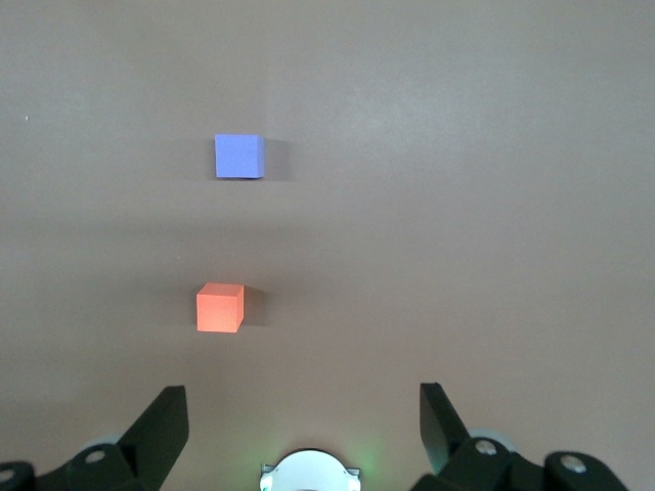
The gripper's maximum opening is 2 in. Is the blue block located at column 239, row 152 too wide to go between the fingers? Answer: yes
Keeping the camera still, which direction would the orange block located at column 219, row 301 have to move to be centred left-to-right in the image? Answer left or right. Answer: right
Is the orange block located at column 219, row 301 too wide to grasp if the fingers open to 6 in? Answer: no
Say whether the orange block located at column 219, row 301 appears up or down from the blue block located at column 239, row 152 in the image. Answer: down
